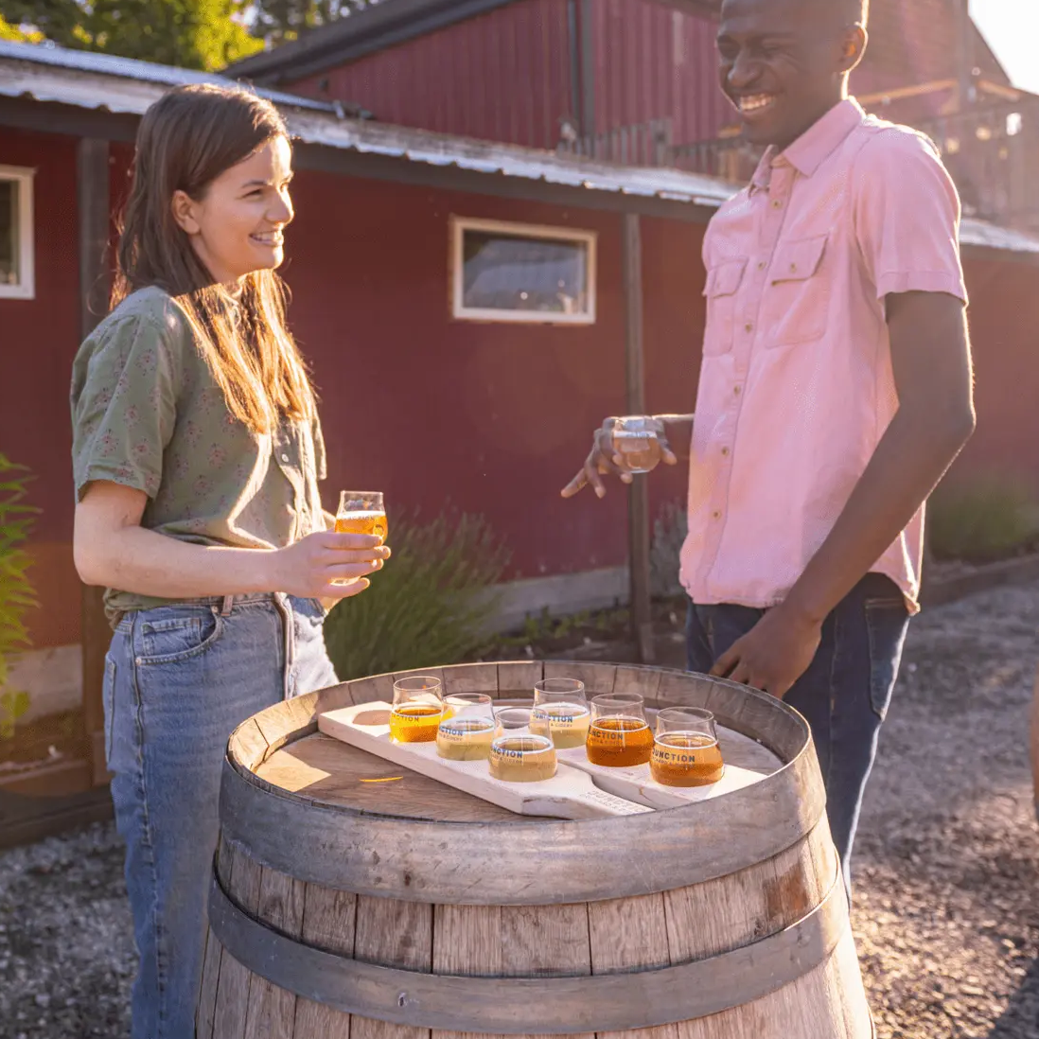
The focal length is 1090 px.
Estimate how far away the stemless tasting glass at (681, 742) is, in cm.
144.5
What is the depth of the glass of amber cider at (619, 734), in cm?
156.3
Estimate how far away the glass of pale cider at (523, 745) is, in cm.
147.8
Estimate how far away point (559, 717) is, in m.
1.649
